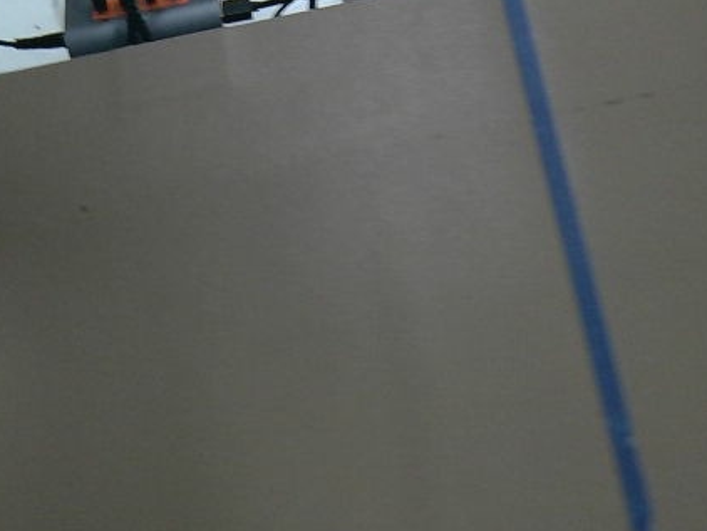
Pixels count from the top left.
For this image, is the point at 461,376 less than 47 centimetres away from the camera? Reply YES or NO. YES
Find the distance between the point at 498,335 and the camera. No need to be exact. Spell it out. thirty-four centimetres
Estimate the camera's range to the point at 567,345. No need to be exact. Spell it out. thirty-four centimetres
